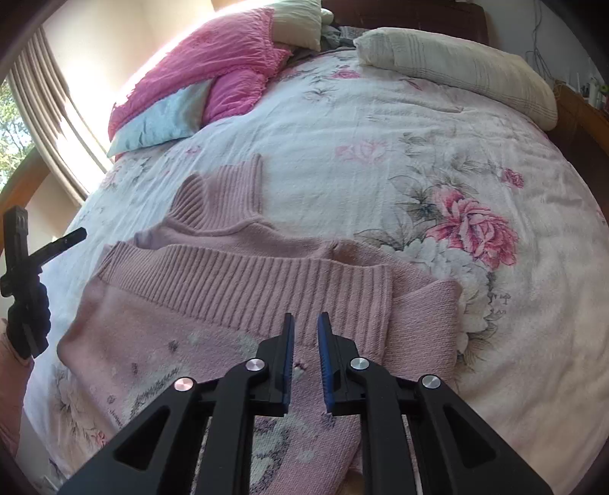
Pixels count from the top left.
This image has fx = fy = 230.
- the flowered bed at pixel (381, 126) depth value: 0.337 m
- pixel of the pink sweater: (236, 289)
